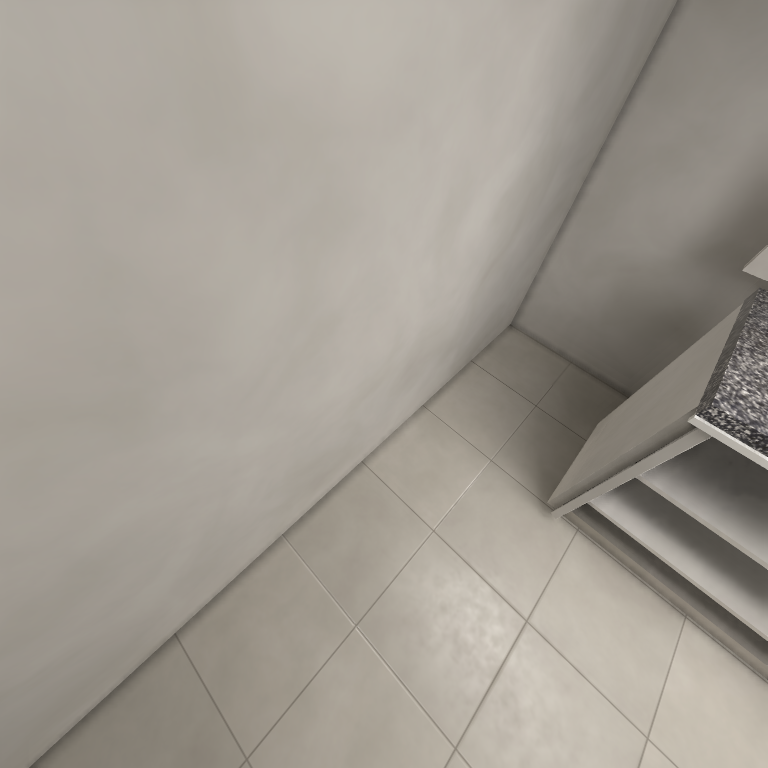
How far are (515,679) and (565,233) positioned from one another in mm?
1896

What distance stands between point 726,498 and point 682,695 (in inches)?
28.89

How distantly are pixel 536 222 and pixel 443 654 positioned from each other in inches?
65.70

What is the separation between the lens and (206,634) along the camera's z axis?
116.7 centimetres

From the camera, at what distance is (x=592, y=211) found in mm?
1537

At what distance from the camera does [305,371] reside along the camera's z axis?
30.87 inches

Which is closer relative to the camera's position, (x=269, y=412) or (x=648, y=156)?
(x=269, y=412)

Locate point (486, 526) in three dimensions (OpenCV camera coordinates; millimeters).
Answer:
(442, 615, 1443)

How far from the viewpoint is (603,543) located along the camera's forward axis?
1407 mm

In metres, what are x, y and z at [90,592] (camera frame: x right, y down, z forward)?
(-0.608, 0.432, 0.693)

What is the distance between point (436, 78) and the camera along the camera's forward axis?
550 millimetres

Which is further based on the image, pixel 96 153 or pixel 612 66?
pixel 612 66

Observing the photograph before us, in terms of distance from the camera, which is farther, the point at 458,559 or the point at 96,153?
the point at 458,559

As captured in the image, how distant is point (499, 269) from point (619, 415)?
81.0 cm

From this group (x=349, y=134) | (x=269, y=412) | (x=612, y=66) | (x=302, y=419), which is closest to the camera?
(x=349, y=134)

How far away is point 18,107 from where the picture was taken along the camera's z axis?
0.265m

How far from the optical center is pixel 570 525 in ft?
4.823

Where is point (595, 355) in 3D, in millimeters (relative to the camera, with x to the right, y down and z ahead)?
(1212, -163, 1918)

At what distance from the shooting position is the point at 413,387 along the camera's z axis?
1.479m

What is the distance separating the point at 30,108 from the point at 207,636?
145.6 cm

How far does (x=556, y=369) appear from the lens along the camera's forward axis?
1.997 meters

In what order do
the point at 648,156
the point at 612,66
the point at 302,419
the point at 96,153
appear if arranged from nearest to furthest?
the point at 96,153
the point at 302,419
the point at 612,66
the point at 648,156

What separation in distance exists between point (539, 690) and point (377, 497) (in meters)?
0.851
